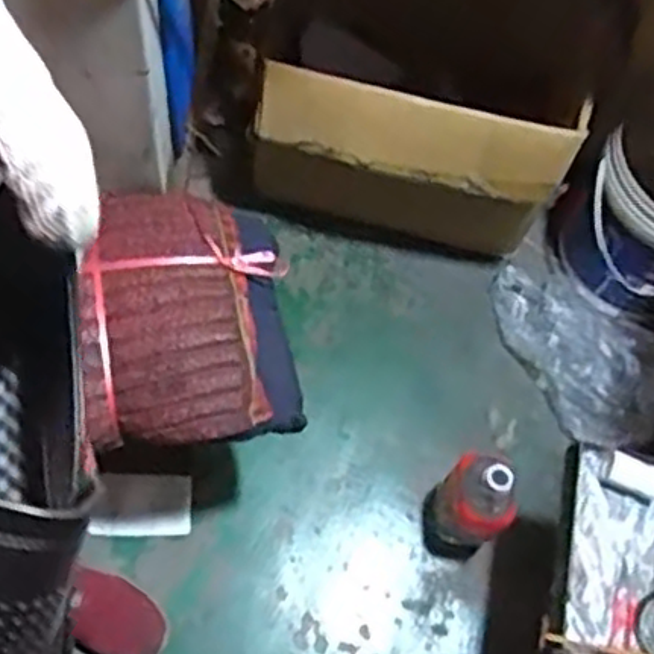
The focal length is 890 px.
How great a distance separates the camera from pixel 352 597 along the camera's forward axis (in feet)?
4.092

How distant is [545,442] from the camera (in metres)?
1.397

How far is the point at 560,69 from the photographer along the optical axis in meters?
1.409

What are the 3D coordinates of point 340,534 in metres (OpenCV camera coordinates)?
(0.015, 0.291, 1.273)

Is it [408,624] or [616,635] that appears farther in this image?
[408,624]

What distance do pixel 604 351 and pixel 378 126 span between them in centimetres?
49.8

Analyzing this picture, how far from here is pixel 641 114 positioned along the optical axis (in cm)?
137.5

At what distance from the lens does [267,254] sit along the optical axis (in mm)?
1015

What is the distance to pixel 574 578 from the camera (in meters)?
0.998

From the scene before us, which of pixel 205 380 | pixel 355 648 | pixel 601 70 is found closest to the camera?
pixel 205 380

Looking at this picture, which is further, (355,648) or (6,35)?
(355,648)

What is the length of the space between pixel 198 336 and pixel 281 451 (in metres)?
0.387

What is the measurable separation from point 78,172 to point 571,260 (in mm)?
1305

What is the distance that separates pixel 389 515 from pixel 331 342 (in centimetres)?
28.3

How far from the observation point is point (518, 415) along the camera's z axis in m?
1.425

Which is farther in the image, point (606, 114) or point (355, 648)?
point (606, 114)

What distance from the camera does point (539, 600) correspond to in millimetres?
1251

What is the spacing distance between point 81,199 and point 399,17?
1.274m

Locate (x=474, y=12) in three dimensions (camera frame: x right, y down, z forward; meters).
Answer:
(0.230, -0.500, 1.413)

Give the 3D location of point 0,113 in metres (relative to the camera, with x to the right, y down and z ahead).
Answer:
(-0.100, -0.066, 0.261)

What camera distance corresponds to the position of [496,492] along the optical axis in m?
1.116

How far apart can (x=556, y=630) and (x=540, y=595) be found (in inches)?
10.89

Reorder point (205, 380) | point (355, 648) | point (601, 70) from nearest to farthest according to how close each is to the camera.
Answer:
point (205, 380) < point (355, 648) < point (601, 70)
